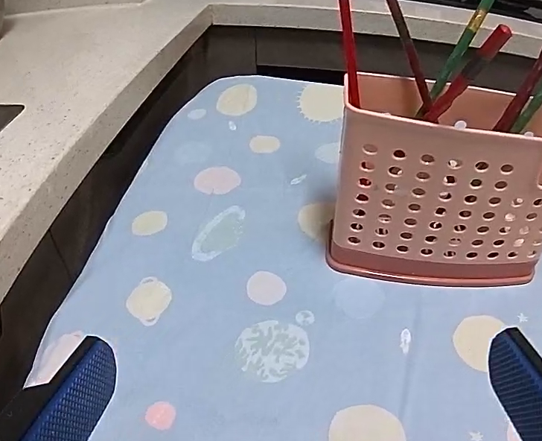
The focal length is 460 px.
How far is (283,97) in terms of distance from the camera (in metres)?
0.551

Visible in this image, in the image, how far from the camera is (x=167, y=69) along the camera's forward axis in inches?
23.57

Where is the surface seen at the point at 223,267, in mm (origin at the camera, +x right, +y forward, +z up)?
(-38, 366, -38)

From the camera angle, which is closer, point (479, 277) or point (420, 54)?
point (479, 277)

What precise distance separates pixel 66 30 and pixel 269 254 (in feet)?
1.828

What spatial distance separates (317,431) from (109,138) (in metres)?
0.360

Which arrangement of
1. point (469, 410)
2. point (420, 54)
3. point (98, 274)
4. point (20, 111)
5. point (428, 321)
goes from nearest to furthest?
point (469, 410) < point (428, 321) < point (98, 274) < point (20, 111) < point (420, 54)

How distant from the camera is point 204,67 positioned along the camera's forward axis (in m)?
0.776

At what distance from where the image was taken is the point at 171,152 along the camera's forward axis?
0.489m

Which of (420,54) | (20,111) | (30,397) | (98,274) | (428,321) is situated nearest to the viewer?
(30,397)

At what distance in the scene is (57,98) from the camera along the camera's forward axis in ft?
1.548

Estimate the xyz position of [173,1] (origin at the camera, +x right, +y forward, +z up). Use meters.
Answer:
(-0.179, 0.743, 0.390)

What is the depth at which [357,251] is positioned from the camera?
35.4 cm

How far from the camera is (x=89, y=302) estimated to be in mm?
333

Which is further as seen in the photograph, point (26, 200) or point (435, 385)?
point (26, 200)

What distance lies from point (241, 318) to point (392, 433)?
0.135 meters

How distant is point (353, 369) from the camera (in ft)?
0.987

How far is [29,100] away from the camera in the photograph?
0.475m

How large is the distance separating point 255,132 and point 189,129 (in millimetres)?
79

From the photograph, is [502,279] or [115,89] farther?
[115,89]

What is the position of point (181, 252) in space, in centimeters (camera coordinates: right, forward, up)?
(-7.4, 37.4, -2.6)

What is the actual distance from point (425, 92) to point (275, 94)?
0.283 metres

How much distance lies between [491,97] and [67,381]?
324 millimetres
